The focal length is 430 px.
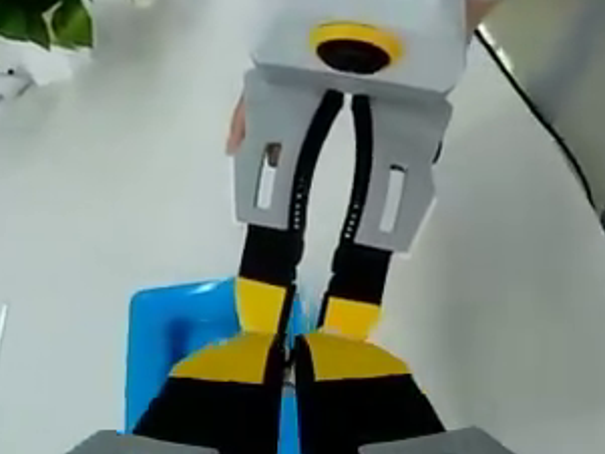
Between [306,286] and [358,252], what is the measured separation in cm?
17.8

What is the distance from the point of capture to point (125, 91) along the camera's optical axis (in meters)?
0.527

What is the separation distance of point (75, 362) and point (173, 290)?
134mm

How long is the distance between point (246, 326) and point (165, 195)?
28.0 centimetres

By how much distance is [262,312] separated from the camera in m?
0.167

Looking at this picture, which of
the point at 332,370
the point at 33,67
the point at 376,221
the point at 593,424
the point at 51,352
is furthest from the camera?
the point at 33,67

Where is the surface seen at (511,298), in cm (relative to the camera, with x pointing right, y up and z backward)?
(16.0, -6.1, -29.8)

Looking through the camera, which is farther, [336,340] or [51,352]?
[51,352]

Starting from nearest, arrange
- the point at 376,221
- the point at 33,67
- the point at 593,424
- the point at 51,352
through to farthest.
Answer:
the point at 376,221 < the point at 593,424 < the point at 51,352 < the point at 33,67

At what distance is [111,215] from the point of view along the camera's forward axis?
0.409m

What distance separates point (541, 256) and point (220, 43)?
1.615ft

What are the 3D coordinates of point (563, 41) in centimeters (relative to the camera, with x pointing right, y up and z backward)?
(27.8, 17.8, -35.0)

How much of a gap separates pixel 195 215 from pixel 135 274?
80mm

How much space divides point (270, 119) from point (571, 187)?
1.021ft

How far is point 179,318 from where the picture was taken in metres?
0.326

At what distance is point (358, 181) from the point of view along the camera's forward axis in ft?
0.550

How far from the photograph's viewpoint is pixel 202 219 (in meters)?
0.388

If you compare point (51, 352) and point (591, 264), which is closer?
point (591, 264)

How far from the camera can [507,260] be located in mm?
316

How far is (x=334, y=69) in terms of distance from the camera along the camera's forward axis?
126 mm

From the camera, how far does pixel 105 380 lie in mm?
312

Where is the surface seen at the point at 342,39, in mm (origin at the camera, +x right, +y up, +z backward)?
(12, 53, -111)
